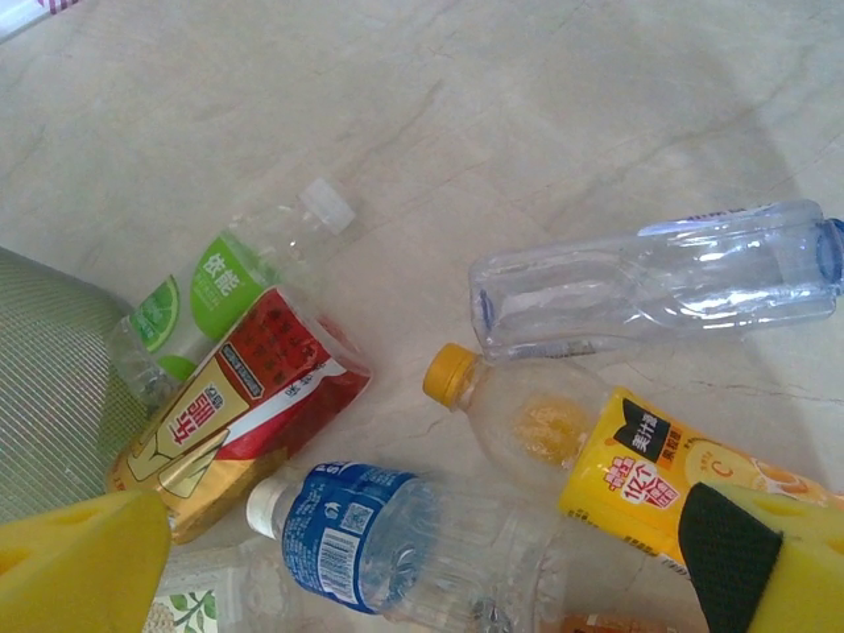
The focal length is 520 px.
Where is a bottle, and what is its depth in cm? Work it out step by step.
Position in the image: (745, 269)
Edges: (651, 227), (667, 338)
Size in the image = √((667 − 651)² + (338 − 227)²) = 112 px
Actual size ≈ 5.2 cm
Distance from the camera = focal length × actual size / size in the image = 520 × 5.2 / 112 = 24.1 cm
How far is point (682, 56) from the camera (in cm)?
30.0
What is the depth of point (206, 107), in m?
0.394
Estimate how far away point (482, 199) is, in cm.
31.4
